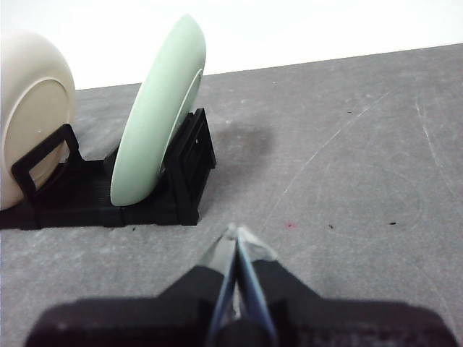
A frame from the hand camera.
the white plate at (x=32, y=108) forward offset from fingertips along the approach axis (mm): 218
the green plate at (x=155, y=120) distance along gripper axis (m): 0.132
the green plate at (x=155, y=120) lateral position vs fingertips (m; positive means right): -0.062
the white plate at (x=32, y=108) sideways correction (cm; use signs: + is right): -20.6
